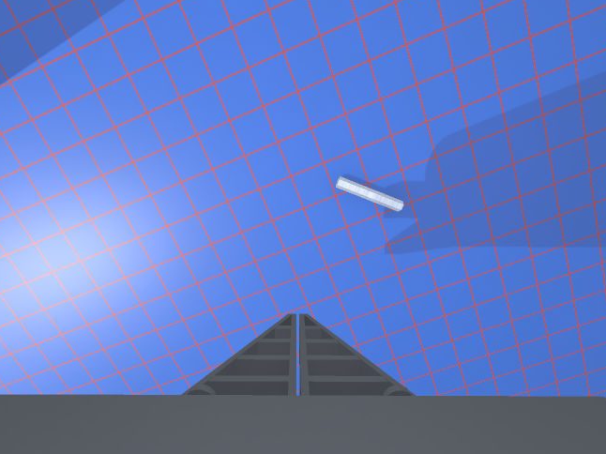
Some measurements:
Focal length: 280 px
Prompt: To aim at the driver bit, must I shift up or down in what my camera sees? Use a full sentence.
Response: To line up on the driver bit, the camera view shows the gripper should go up.

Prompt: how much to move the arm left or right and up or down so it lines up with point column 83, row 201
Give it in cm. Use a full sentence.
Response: Pointing the fingers straight at point column 83, row 201 calls for a shift of 10.1 cm left and 3.9 cm up.

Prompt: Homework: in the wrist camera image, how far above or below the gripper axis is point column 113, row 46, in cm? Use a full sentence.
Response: On the wrist cam picture, point column 113, row 46 is away from where the fingers aim, vertically, by 10.3 cm up.

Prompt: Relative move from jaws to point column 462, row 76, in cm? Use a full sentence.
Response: In gripper coordinates, the offset from the fingertips to point column 462, row 76 is 7.0 cm right, 9.2 cm up and 3.8 cm forward.

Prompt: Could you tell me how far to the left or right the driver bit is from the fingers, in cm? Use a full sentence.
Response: The left/right displacement of the driver bit relative to the tool tip is 3.2 cm right.

